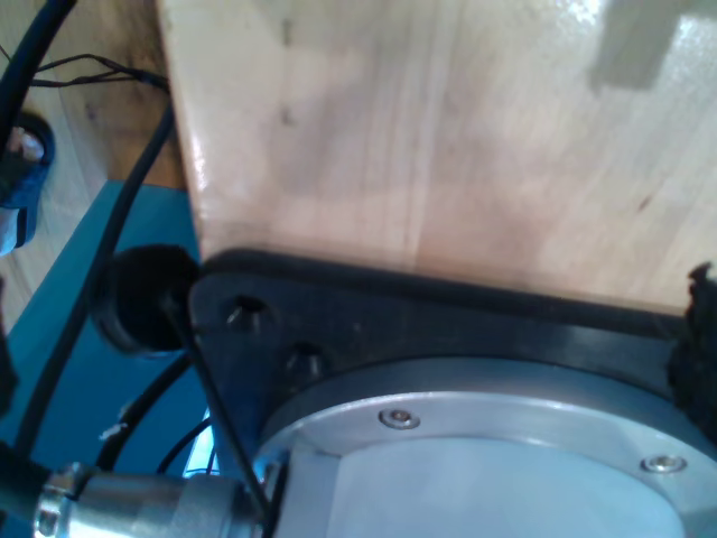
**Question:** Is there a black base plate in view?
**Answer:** Yes.

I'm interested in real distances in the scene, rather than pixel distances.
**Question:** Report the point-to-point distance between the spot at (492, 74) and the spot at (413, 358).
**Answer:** Looks like 5.8 centimeters.

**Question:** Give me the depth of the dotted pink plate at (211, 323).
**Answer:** I don't see any dotted pink plate in this image.

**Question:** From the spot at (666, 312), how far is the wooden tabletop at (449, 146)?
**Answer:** Just about 5.5 centimeters.

